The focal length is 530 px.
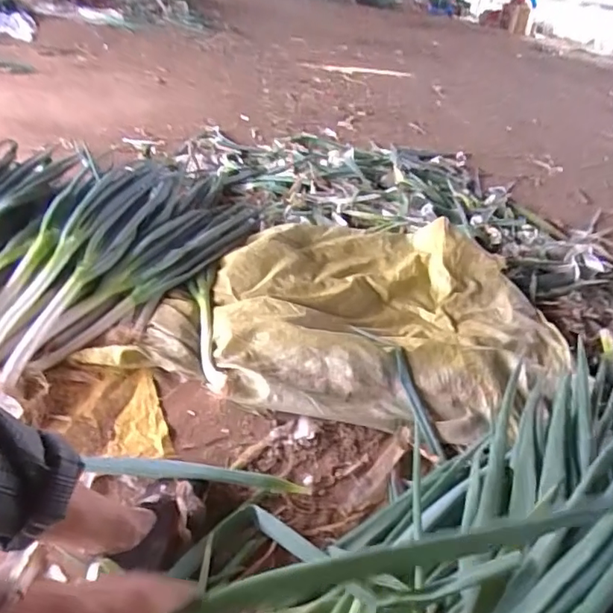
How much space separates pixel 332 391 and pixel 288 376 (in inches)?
3.77

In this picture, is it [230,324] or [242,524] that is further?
[230,324]

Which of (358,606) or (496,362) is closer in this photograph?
(358,606)

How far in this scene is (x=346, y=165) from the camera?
6.262 feet

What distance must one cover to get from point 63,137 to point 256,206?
2.480 feet

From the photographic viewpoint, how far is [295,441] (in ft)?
3.217

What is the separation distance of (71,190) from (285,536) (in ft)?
3.410

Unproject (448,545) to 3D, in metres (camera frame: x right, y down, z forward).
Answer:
(0.142, 0.239, 0.538)

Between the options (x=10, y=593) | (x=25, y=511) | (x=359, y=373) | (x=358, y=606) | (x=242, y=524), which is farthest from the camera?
(x=359, y=373)

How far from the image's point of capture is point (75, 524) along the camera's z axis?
2.076 feet

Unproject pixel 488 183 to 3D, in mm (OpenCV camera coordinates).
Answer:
(816, -550, 2405)

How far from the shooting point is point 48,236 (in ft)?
3.957

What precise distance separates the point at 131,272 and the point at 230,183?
0.681 meters

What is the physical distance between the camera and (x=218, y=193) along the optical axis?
68.60 inches

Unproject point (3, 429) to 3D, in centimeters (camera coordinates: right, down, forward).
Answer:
(-29.9, 12.1, 51.8)

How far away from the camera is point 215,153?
2.005m

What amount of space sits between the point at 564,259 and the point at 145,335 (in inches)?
49.83

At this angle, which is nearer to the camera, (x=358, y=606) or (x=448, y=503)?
(x=358, y=606)

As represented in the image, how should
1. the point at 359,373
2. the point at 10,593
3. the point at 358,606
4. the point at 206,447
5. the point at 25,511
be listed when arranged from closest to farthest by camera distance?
the point at 10,593 → the point at 25,511 → the point at 358,606 → the point at 206,447 → the point at 359,373

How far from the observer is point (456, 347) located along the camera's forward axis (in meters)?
1.192

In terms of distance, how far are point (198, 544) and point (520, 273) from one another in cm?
119.5

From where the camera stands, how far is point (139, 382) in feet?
3.386

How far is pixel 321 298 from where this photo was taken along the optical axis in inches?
53.06
